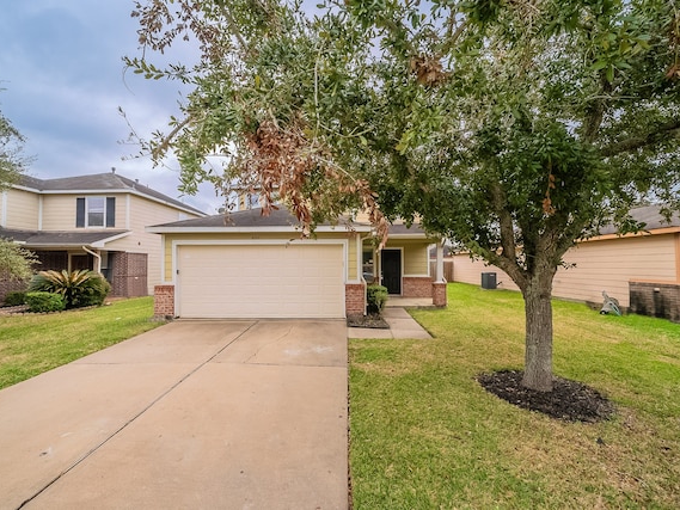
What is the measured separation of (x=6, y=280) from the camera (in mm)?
12064

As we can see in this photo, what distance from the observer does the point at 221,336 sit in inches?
283

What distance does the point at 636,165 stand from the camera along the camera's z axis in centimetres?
390

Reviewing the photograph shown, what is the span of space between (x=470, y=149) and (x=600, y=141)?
177cm

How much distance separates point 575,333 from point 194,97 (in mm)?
8875

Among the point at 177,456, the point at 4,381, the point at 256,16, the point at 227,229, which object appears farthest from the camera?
the point at 227,229

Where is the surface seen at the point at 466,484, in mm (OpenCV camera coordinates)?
(988, 1789, 2610)

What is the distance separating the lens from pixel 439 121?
259 centimetres

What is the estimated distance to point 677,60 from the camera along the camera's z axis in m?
2.37

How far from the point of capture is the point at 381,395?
4.21m

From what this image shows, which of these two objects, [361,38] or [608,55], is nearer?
[608,55]

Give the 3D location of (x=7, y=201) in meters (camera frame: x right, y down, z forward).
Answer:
(-13.97, -2.27, 13.81)

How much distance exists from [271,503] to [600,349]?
685 centimetres

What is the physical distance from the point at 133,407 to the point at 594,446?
4.84m

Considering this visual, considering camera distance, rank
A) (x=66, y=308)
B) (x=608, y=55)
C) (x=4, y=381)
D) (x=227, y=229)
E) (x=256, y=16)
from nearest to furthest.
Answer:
(x=608, y=55) < (x=256, y=16) < (x=4, y=381) < (x=227, y=229) < (x=66, y=308)

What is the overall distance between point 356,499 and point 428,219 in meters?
3.10

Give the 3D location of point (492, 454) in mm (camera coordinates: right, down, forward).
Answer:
(1374, 1792, 3009)

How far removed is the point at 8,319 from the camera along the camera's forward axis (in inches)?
378

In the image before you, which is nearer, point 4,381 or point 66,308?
point 4,381

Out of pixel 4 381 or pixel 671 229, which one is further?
pixel 671 229

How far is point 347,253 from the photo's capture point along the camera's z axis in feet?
29.7

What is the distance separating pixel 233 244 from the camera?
29.8 ft

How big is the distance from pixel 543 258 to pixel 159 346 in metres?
6.62
